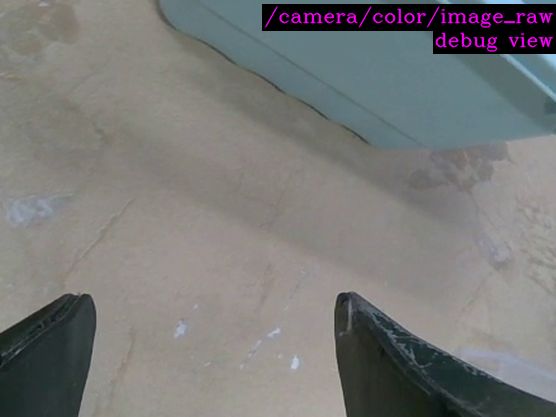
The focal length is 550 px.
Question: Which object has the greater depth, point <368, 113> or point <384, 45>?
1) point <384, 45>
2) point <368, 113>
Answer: 2)

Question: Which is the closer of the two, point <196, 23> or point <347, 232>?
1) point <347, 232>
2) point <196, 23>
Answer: 2)

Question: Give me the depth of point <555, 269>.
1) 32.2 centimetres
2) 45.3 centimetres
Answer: 2)

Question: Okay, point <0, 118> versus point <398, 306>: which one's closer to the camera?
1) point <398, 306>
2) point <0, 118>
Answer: 2)

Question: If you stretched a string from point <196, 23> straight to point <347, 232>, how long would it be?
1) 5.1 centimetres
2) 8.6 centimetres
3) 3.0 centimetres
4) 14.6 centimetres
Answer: 4)

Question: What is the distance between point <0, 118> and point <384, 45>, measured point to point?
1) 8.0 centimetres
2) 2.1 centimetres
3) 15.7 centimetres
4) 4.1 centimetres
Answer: 3)

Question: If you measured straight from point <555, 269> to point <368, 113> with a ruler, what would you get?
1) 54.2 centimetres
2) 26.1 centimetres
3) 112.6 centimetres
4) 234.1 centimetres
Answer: 2)

